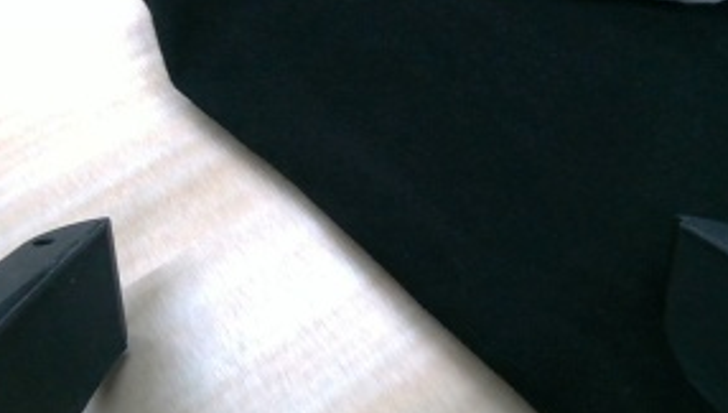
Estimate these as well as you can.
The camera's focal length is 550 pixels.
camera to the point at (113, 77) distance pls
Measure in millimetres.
124 millimetres

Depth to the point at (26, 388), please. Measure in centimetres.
6.2 centimetres

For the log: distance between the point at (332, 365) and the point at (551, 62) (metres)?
0.073 metres

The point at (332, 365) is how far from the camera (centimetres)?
9.9 centimetres

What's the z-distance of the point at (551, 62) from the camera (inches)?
4.4 inches

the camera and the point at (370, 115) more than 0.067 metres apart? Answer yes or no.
Yes

